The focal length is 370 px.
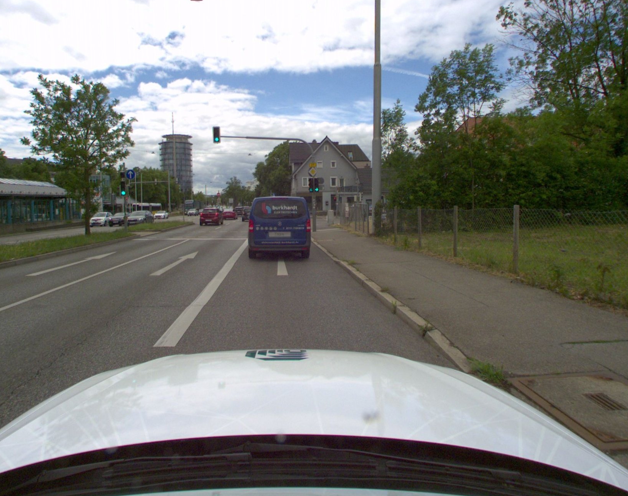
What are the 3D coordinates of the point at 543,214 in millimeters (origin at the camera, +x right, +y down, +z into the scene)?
(9159, -1428, 16284)

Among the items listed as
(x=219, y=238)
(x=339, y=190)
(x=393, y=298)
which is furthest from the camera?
(x=339, y=190)

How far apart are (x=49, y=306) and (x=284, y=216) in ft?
20.1

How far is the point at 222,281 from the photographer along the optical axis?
773 centimetres

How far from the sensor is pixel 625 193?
17.4m

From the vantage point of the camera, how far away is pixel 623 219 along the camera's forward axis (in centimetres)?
1676

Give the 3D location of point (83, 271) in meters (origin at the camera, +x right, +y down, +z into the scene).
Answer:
(-5.73, 0.60, 8.75)

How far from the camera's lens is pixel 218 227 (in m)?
28.4

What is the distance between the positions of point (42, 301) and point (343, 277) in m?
5.68

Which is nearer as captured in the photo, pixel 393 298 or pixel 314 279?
pixel 393 298

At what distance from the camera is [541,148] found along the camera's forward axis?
1589cm

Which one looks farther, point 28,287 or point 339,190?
point 339,190

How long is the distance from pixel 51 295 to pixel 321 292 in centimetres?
481

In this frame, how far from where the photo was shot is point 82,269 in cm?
919

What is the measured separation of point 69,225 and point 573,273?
133 feet

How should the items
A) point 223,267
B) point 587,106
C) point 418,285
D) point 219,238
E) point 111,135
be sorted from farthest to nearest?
point 587,106 > point 219,238 > point 111,135 > point 223,267 > point 418,285

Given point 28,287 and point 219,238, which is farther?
point 219,238

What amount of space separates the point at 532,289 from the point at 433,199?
10.0 m

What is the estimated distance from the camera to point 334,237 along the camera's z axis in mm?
17739

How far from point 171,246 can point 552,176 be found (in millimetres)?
15778

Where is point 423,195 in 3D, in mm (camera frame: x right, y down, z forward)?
(4309, -2138, 15573)

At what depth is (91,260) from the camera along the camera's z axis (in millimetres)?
10713

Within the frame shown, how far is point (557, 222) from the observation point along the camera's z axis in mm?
16444
